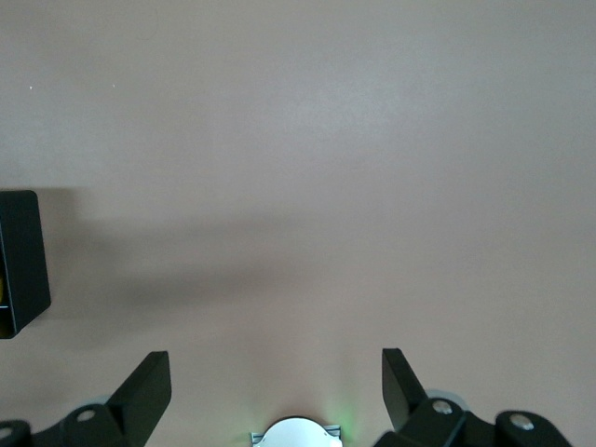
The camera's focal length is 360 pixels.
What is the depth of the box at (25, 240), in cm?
60.0
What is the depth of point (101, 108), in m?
0.615
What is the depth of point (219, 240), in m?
0.662
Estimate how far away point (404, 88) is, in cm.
61.8
